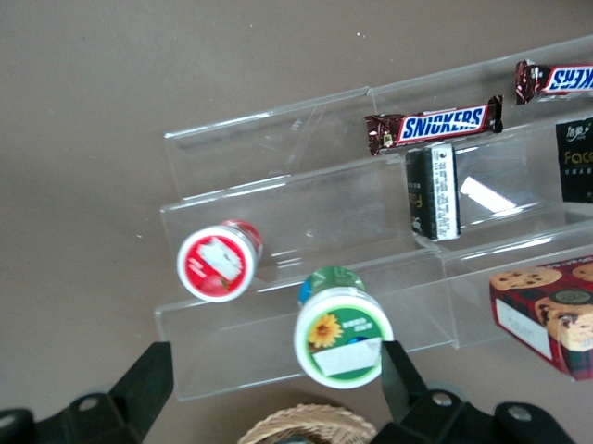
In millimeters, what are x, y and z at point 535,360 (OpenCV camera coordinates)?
(289, 170, 436)

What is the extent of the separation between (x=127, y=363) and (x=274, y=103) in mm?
361

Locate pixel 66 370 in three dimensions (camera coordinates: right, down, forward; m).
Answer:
(-0.288, 0.182, 0.435)

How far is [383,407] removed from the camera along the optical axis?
0.441 m

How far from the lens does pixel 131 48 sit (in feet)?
1.325

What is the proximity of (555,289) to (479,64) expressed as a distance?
0.955ft

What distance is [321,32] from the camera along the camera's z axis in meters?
0.403

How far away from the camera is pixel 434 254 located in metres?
0.292

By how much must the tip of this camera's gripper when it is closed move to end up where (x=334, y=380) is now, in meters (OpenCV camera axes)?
(0.028, 0.034, 0.041)

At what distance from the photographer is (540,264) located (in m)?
0.289

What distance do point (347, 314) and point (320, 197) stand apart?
236 millimetres

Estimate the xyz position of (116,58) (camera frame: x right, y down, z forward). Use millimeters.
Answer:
(-211, -188, 405)

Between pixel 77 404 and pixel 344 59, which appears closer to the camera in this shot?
pixel 77 404

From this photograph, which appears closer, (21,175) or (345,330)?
(345,330)

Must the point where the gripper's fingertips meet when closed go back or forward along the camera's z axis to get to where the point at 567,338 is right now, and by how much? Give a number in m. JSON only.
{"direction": "forward", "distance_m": 0.044}

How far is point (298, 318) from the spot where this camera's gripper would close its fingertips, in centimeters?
4.9

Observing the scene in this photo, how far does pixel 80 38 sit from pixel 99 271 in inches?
10.65

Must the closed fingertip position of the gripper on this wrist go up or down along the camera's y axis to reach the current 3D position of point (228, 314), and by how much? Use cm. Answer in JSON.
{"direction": "down", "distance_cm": 5.7}

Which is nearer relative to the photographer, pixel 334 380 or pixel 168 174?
pixel 334 380

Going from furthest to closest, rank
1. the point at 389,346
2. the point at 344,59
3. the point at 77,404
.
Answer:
the point at 344,59
the point at 389,346
the point at 77,404

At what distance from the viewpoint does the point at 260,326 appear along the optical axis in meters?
0.415

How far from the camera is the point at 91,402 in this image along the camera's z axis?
0.315 ft

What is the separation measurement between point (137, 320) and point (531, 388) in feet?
1.612

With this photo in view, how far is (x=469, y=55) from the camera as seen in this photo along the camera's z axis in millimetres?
406

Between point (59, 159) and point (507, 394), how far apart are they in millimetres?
611

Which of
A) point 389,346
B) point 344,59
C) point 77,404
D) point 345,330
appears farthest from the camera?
point 344,59

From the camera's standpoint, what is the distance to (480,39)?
0.405 meters
